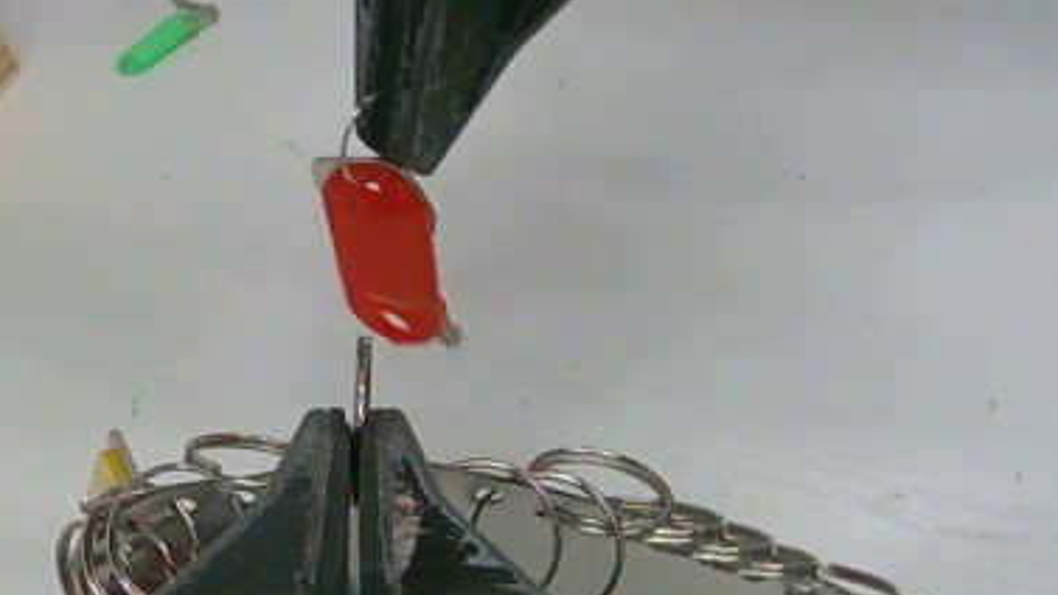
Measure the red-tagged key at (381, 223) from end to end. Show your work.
Actual span ~ 3.3 cm
Opposite edges: (365, 158), (412, 343)
Span in pixels = sqrt((412 - 365)**2 + (343 - 158)**2) = 191 px
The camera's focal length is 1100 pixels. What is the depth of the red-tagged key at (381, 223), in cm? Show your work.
Depth = focal length * actual span / span in pixels = 1100 * 3.3 / 191 = 19.0 cm
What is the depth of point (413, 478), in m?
0.116
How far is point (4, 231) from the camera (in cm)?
47.2
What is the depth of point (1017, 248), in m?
0.331
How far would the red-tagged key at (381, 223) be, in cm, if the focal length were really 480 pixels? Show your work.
Depth = focal length * actual span / span in pixels = 480 * 3.3 / 191 = 8.3 cm
